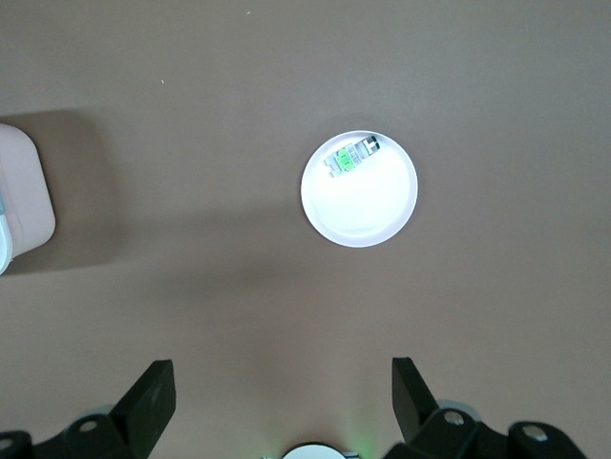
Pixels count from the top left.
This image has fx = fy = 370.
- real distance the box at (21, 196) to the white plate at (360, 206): 505mm
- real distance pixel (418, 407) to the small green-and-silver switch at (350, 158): 479mm
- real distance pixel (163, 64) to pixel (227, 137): 143mm
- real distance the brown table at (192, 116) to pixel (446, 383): 642mm
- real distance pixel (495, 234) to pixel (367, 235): 215mm
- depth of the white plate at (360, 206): 605mm
